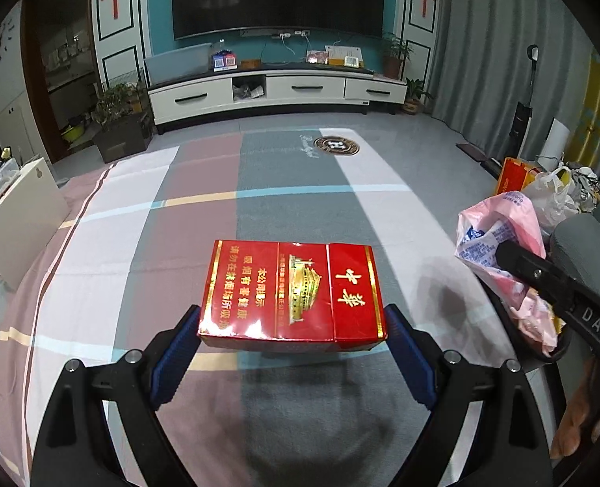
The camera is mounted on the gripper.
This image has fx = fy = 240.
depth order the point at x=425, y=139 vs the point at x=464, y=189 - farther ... the point at x=425, y=139
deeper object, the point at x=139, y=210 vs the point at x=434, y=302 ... the point at x=139, y=210
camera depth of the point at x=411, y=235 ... 27 cm
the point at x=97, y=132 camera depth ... 112 cm
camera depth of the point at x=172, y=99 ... 128 cm
